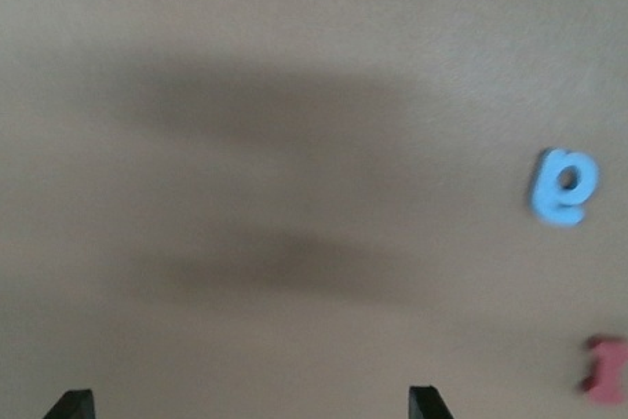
the small blue letter distance from fingertips: 0.18 m
